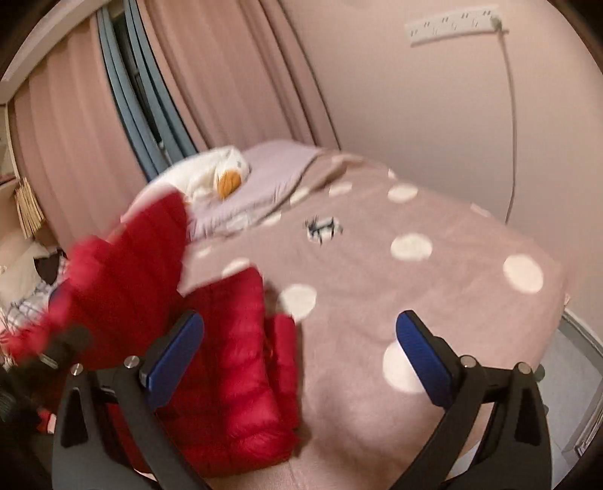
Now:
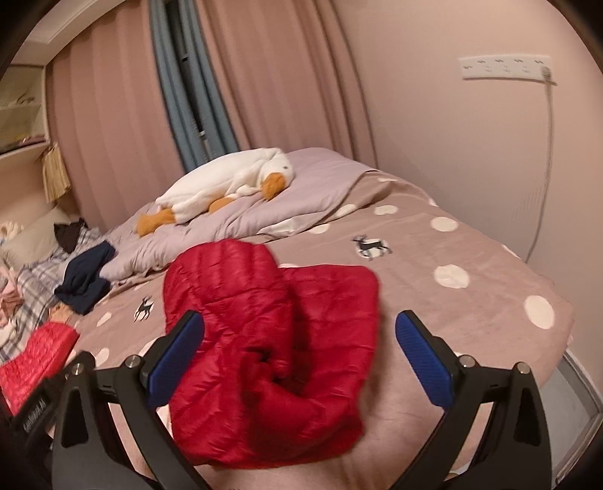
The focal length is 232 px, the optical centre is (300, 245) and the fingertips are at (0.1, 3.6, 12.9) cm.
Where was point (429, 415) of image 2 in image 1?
[411, 411]
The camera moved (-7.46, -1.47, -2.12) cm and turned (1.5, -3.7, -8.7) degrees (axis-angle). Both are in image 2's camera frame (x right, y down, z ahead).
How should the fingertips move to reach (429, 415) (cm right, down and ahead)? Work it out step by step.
Same point in image 1: (411, 411)
Lens distortion: too large to triangulate
Estimated depth ≈ 17.7 cm
Right of the camera ≈ 14.6 cm
Down from the camera ≈ 19.3 cm
From the fingertips = (right, down, depth) - fingertips = (14.6, 19.3, 17.7) - (0.1, 3.6, 12.9) = (14.5, 15.7, 4.8) cm
Would the fingertips close on that exact spot? no
